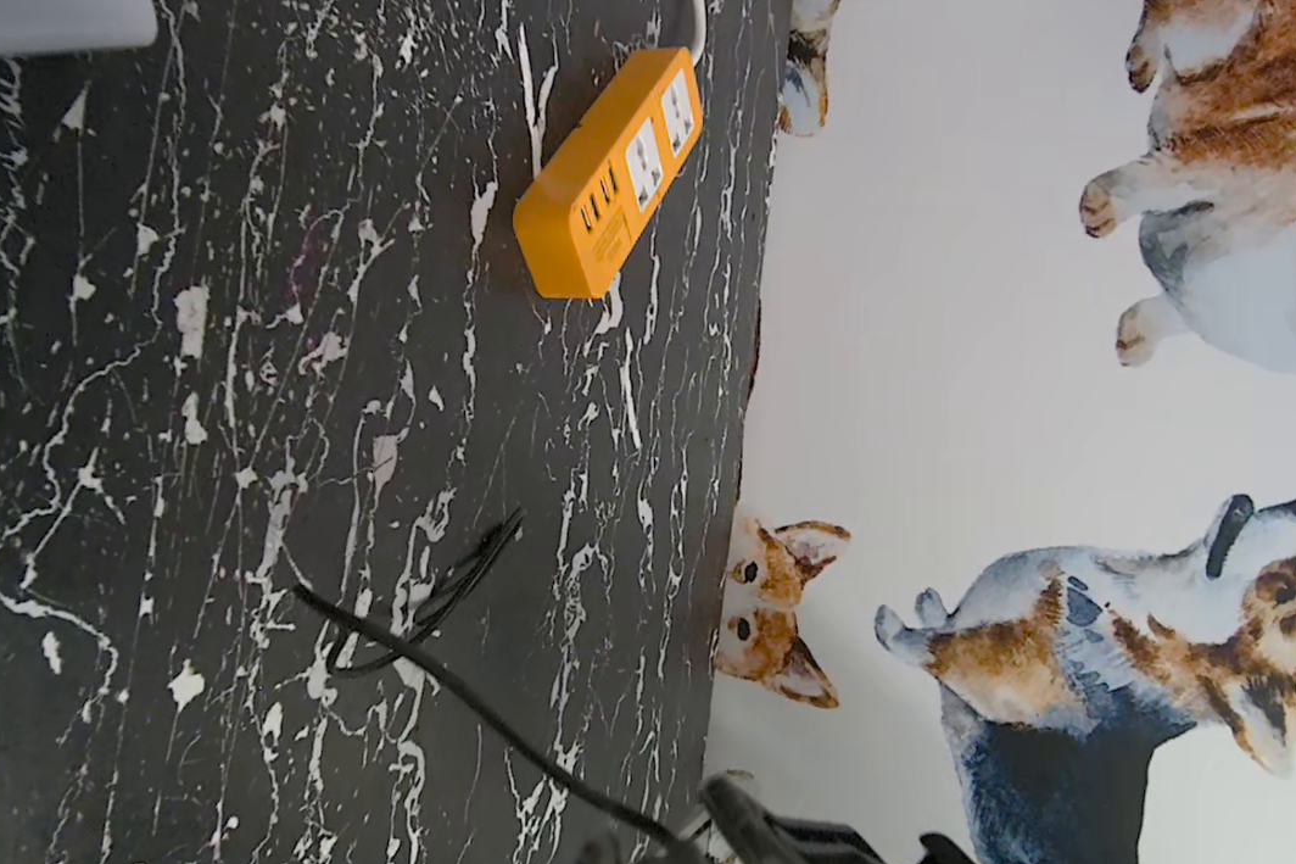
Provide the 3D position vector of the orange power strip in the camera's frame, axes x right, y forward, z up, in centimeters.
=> (-2.4, 37.8, 9.4)
